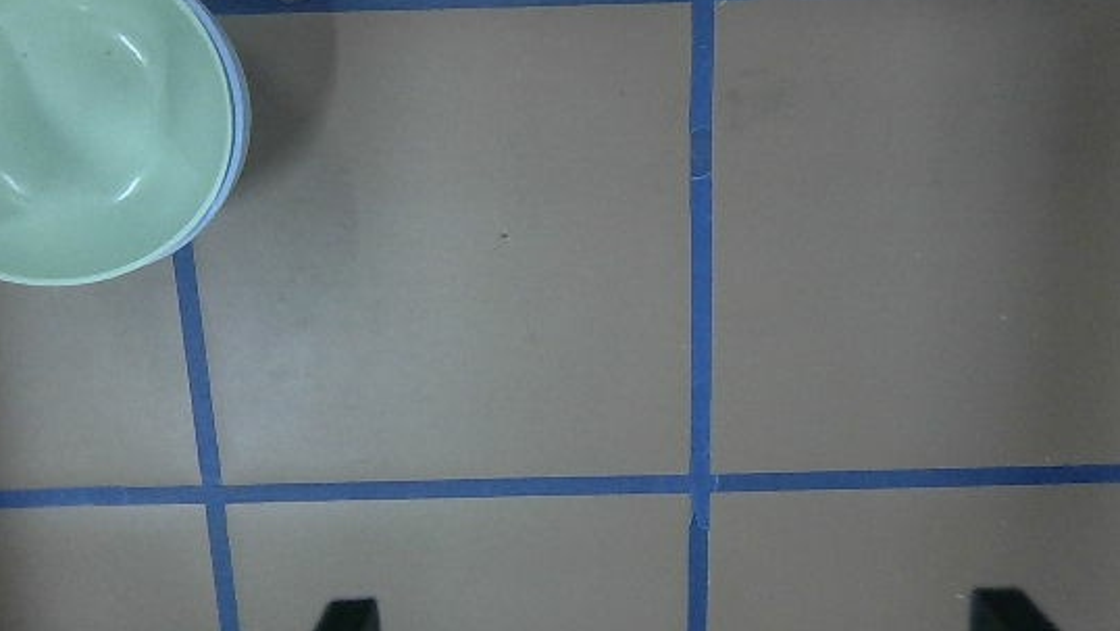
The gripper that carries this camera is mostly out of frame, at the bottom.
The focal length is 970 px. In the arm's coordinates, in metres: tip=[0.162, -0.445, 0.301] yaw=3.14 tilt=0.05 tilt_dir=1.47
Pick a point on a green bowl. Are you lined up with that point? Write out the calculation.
Green bowl: pixel (59, 103)
Spot straight below the gripper: (626, 283)
Error right in the picture ≈ -0.249 m
Error up in the picture ≈ 0.091 m
Picture right, in the arm's axes = (cos(yaw), sin(yaw)) = (cos(3.14), sin(3.14)) = (-1.000, 0.002)
Picture up, in the arm's axes = (-sin(yaw), cos(yaw)) = (-0.002, -1.000)
Move = error right * picture right + error up * picture up = -0.249 * (-1.000, 0.002) + 0.091 * (-0.002, -1.000) = (0.249, -0.091) m
Target = tip + move = (0.162, -0.445) + (0.249, -0.091) = (0.411, -0.536) m
Length of the move = sqrt(0.249^2 + (-0.091)^2) = 0.265 m
Lined up (within 0.02 m)? 0.265 >= 0.02, so no
